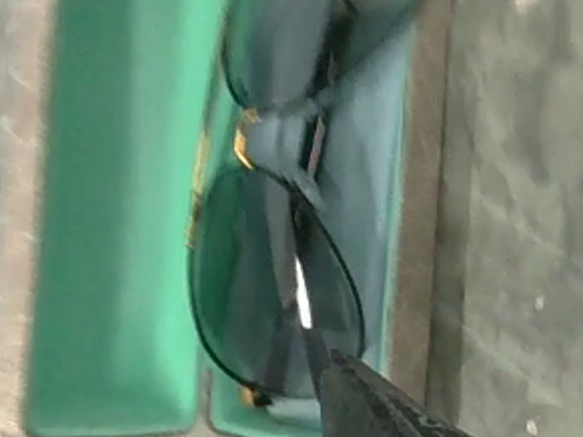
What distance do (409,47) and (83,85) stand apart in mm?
86

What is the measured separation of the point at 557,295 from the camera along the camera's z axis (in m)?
0.21

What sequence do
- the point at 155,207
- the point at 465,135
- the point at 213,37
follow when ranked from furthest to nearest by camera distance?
1. the point at 213,37
2. the point at 155,207
3. the point at 465,135

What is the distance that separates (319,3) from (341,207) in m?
0.06

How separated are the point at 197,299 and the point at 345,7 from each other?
0.09m

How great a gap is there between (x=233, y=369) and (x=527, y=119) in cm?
10.1

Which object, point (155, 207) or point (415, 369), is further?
point (155, 207)

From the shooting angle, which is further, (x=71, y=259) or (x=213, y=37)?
(x=213, y=37)

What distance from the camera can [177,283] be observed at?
0.26 metres

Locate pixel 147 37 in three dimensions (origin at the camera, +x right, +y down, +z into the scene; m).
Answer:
(-0.043, -0.053, 0.253)

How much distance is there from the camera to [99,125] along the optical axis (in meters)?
0.23

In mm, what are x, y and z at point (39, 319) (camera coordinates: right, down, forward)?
(-64, 26, 213)

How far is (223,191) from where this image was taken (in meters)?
0.24

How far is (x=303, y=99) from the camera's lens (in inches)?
9.48

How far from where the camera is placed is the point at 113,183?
238 mm

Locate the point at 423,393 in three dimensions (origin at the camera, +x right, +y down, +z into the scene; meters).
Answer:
(0.033, 0.045, 0.225)

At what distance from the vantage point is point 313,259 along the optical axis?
0.23 metres

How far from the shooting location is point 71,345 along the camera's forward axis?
0.22 m

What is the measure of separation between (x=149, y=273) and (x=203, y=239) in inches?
0.82

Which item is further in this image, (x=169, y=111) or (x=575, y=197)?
(x=169, y=111)

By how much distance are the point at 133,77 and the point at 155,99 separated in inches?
0.42

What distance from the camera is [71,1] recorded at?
22.5 cm

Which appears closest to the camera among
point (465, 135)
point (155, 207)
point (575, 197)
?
point (575, 197)
